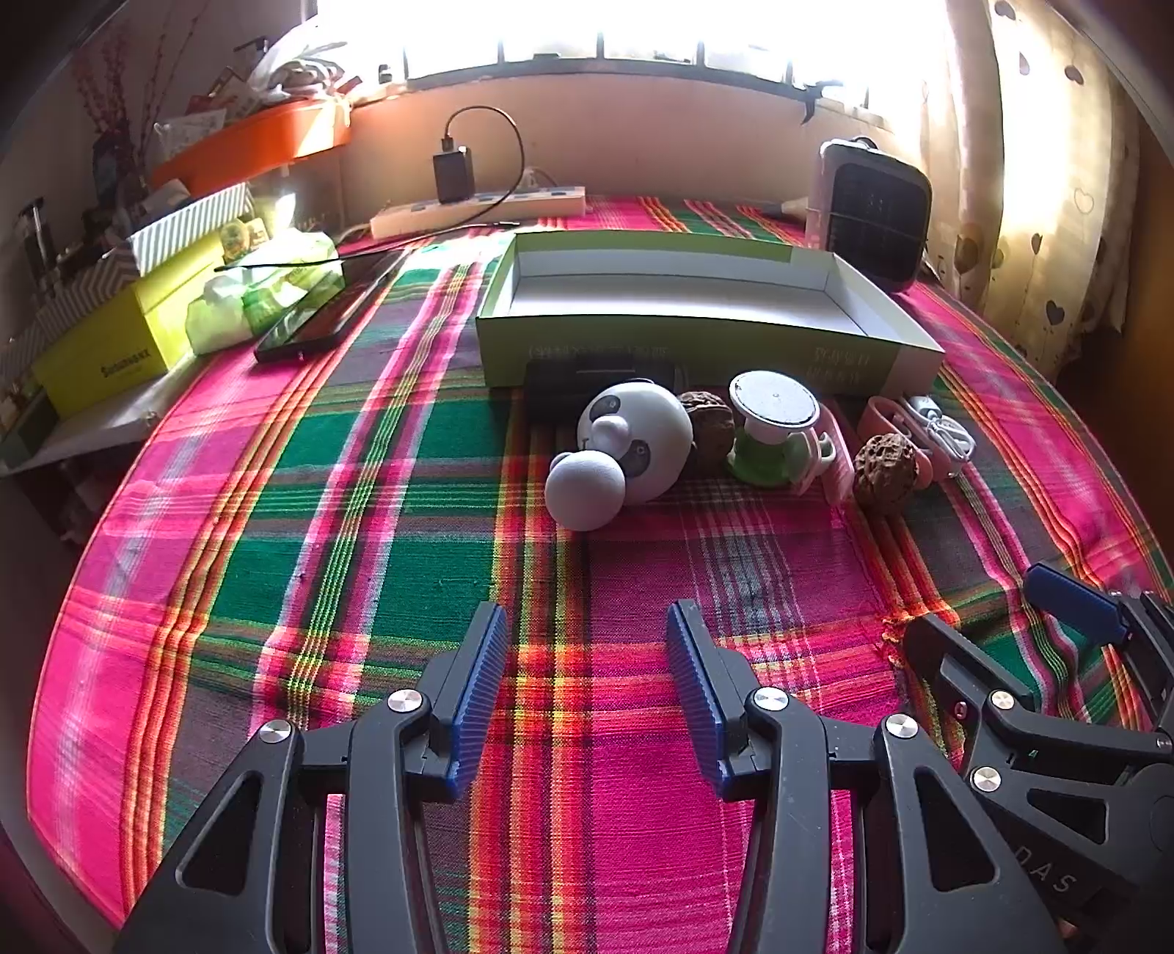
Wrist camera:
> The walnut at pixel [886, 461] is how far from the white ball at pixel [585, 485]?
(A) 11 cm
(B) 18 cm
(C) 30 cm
A
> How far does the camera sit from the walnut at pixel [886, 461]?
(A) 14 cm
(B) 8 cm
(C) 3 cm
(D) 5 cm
A
